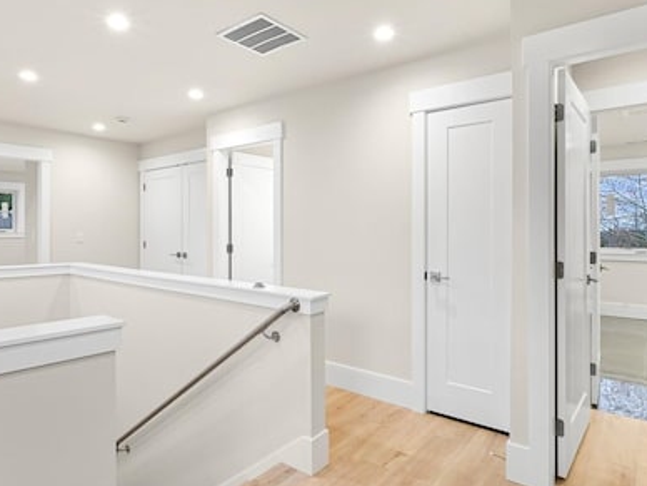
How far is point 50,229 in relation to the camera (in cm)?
528

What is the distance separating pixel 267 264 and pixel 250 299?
2479mm

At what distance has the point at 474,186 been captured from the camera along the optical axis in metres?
2.96

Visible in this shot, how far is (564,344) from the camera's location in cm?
231

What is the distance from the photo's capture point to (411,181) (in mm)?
3241

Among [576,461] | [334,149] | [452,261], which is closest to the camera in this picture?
[576,461]

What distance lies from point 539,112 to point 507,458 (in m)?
1.73

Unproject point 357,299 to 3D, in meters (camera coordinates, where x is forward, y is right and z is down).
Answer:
(3.58, 0.26, 0.45)

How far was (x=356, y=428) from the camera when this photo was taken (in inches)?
114

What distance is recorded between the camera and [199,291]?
9.39 ft

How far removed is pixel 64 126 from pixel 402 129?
165 inches

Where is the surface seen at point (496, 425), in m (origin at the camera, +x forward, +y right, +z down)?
(2.89, 1.08, 1.14)

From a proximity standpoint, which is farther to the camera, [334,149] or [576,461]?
[334,149]

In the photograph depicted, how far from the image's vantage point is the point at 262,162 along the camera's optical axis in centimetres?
499

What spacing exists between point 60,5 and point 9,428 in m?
2.22

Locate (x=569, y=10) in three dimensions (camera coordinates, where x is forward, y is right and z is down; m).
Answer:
(2.13, 1.15, -1.10)

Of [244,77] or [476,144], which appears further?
[244,77]

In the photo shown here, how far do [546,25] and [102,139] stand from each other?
5.46 metres

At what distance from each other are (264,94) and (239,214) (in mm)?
1325

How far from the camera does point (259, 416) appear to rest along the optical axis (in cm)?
256

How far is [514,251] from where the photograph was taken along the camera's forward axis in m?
2.35

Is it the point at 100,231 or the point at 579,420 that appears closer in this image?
the point at 579,420

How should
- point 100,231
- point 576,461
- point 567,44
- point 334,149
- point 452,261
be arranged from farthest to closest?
1. point 100,231
2. point 334,149
3. point 452,261
4. point 576,461
5. point 567,44
